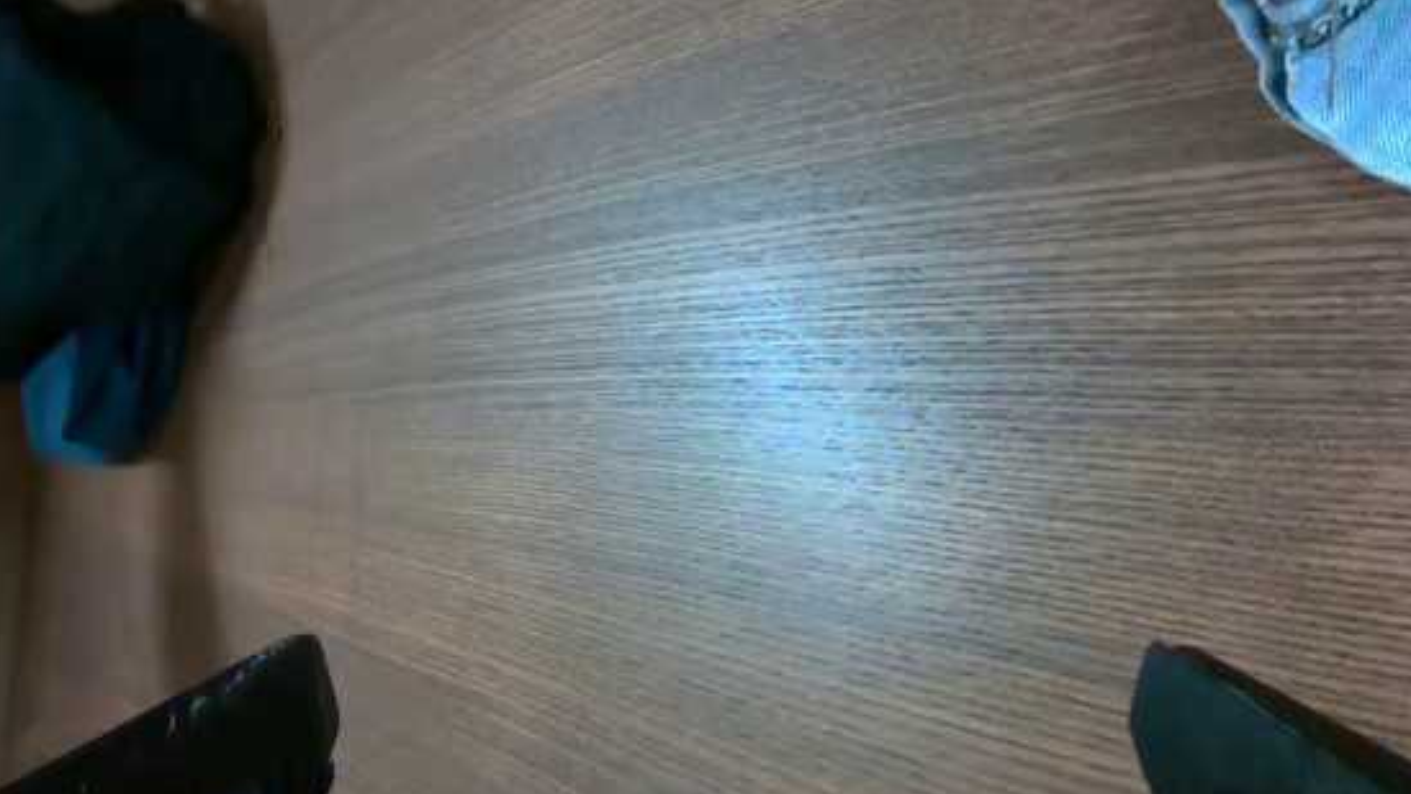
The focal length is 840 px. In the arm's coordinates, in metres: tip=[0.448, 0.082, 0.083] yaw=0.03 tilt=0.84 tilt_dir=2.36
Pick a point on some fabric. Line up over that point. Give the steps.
Fabric: at (1409, 14)
Where the gripper would land: (1036, 601)
Gap right in the image ~ 0.068 m
Gap up in the image ~ 0.092 m
Image right, in the arm's axes = (cos(yaw), sin(yaw)) = (cos(0.03), sin(0.03)) = (1.000, 0.030)
Image up, in the arm's axes = (-sin(yaw), cos(yaw)) = (-0.030, 1.000)
Move = gap right * image right + gap up * image up = 0.068 * (1.000, 0.030) + 0.092 * (-0.030, 1.000) = (0.065, 0.094) m
Target = tip + move = (0.448, 0.082) + (0.065, 0.094) = (0.513, 0.176) m
Distance to move = sqrt(0.065**2 + 0.094**2) = 0.114 m
Lined up already (within 0.02 m)? 0.114 >= 0.02, so no
